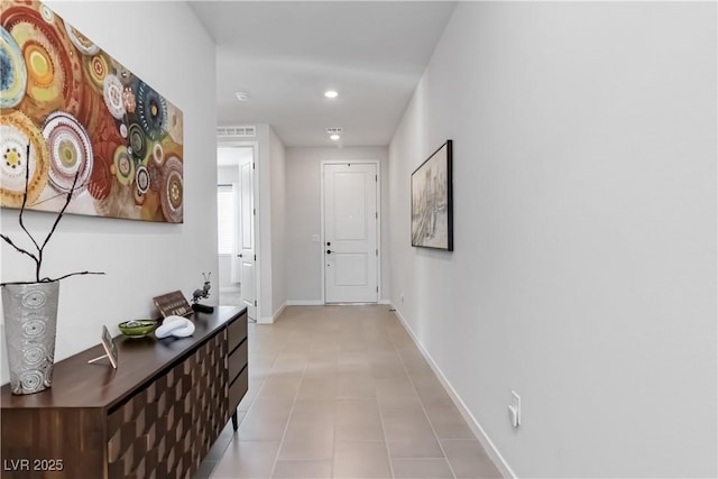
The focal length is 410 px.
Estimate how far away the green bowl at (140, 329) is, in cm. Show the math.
Opposite edges: (118, 327), (157, 326)
Actual span ≈ 16.7 cm
Apparent span = sqrt((157 - 118)^2 + (327 - 326)^2) = 39 px
Depth = focal length * actual span / apparent span = 410 * 16.7 / 39 = 175.6 cm
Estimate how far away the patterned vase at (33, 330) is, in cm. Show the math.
Opposite edges: (29, 282), (34, 393)
Actual span ≈ 31.1 cm
Apparent span = sqrt((34 - 29)^2 + (393 - 282)^2) = 111 px
Depth = focal length * actual span / apparent span = 410 * 31.1 / 111 = 114.9 cm
